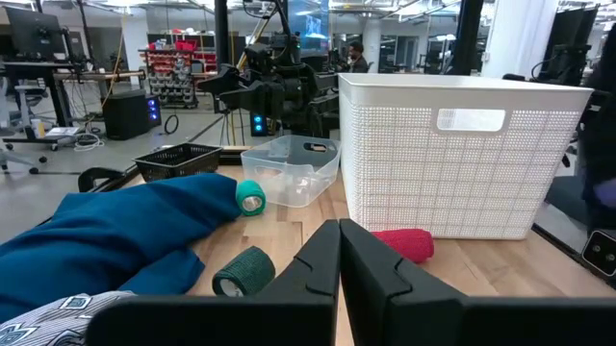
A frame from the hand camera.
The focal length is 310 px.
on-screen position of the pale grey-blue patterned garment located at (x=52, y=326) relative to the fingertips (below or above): Below.
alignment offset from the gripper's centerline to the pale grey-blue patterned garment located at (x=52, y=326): Left by 160 millimetres, then down by 88 millimetres.
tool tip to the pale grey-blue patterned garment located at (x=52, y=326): 188 millimetres.
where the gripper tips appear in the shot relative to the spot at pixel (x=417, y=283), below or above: Above.
